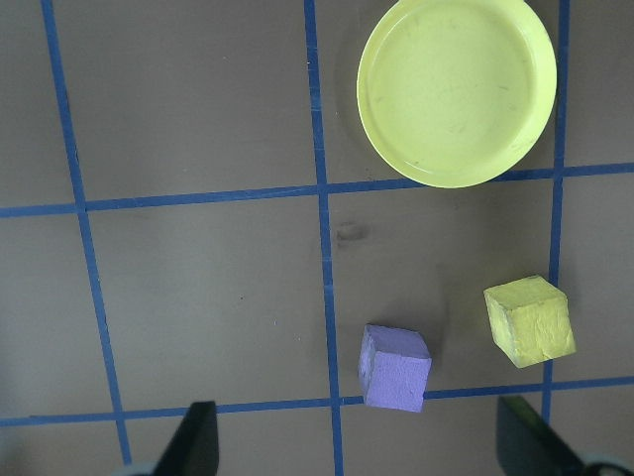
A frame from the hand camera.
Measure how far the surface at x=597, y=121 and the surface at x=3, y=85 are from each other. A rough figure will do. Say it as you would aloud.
fifty-seven centimetres
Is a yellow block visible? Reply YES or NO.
YES
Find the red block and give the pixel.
not found
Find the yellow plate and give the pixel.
x=456, y=91
